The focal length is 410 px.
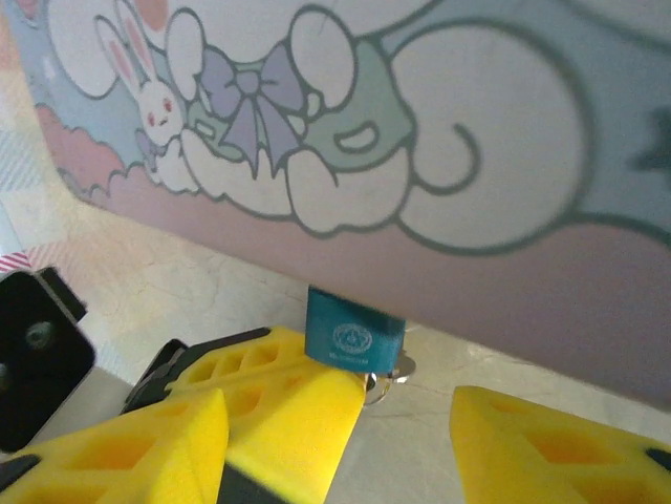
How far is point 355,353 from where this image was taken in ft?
0.344

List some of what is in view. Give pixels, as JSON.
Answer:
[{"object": "silvery key ring", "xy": [383, 385]}, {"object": "padlock", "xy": [353, 334]}]

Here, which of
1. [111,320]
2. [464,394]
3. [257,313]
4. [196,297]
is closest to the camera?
[464,394]

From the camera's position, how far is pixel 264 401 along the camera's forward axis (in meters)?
0.113

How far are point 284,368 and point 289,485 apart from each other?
0.101 ft

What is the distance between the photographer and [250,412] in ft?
0.371

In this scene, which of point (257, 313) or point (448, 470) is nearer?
point (448, 470)

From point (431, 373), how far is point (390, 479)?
2.80 inches

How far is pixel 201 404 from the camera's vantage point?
81 mm

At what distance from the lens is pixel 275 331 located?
0.467 feet

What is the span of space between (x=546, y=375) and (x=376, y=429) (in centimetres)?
8.6

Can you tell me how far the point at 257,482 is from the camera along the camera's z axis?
0.345ft

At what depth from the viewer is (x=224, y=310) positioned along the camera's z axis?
9.28 inches

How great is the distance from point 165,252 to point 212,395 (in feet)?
0.643

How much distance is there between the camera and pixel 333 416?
0.113 meters

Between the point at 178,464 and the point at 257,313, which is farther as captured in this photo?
the point at 257,313

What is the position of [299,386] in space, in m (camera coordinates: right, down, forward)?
(-0.009, 0.036, 0.112)

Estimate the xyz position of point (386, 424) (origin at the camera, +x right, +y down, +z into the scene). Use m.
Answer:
(0.024, 0.073, 0.176)
